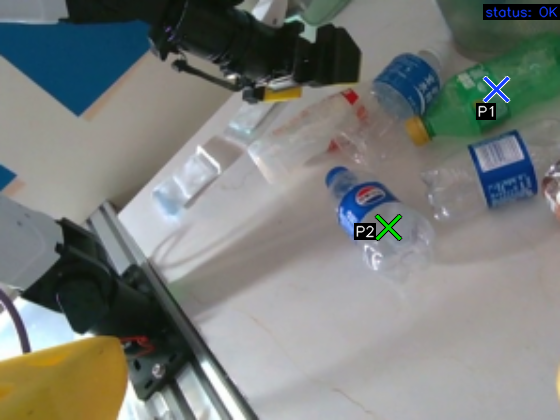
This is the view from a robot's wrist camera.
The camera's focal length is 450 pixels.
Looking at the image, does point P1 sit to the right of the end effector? yes
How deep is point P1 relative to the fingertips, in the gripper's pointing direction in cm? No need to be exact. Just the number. 34
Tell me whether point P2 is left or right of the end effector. right
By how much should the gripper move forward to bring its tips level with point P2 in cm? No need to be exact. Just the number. 25
